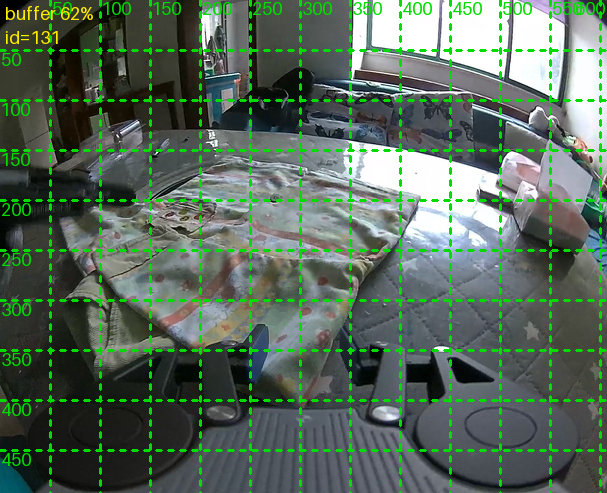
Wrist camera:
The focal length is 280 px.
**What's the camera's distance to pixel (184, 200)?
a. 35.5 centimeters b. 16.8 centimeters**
a

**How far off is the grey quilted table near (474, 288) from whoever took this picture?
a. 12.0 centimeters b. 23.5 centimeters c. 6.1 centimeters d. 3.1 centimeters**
b

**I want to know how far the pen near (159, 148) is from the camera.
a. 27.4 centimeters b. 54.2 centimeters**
b

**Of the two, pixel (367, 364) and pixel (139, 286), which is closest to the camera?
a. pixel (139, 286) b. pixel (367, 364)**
b

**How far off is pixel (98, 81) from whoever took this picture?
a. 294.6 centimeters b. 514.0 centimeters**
a

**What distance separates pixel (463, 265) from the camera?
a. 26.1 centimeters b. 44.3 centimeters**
a

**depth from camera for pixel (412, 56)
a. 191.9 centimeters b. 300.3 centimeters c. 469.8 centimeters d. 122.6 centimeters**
a

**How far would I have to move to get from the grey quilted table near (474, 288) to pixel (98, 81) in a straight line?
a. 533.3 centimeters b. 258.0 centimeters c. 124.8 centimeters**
a

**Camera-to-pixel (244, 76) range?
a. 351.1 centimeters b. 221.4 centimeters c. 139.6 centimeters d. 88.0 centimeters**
a

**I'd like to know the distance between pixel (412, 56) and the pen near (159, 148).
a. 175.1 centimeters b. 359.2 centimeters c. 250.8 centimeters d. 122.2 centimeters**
c

